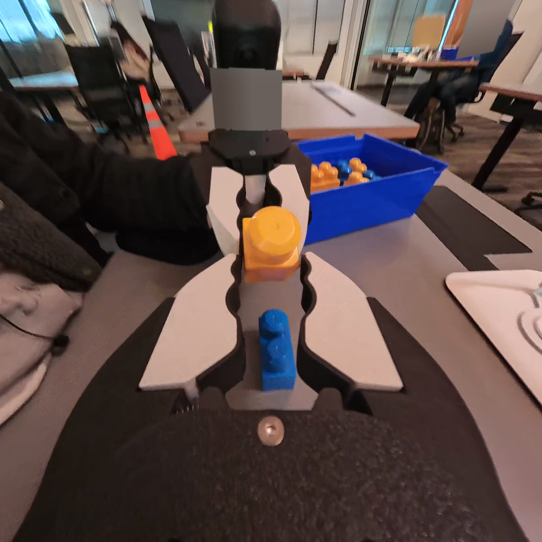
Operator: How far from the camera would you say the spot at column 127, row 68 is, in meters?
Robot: roughly 3.242 m
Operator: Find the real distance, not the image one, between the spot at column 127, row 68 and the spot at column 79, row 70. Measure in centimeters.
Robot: roughly 111.7 cm
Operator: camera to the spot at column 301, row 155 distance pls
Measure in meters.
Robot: roughly 0.206 m
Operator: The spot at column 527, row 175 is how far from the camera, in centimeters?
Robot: roughly 230.9 cm
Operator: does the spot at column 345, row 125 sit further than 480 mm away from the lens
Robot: yep
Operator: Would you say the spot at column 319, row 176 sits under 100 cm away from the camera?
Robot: yep
